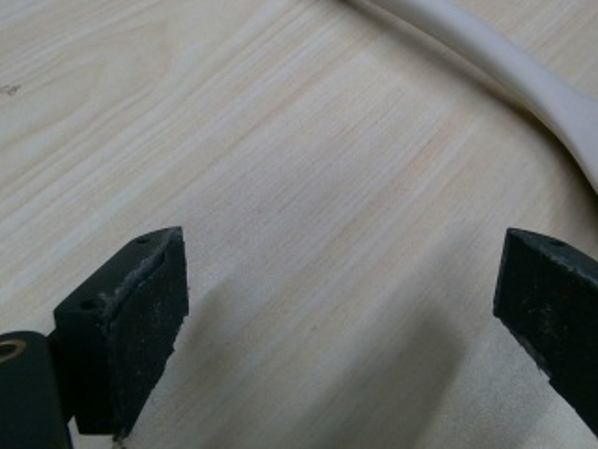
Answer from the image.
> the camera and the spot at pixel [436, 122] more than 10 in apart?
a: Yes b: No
b
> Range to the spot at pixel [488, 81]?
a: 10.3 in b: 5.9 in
b
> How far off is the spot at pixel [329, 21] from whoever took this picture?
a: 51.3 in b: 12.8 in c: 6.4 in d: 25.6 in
c
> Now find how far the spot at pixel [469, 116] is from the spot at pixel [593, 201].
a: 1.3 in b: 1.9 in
b
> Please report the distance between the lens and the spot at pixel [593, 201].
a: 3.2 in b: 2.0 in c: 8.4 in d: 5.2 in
d
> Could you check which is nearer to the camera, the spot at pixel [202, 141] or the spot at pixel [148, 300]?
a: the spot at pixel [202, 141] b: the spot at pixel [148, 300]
b
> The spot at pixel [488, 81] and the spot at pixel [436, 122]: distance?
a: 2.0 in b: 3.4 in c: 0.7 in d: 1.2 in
d
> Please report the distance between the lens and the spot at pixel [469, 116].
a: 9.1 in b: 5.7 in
b
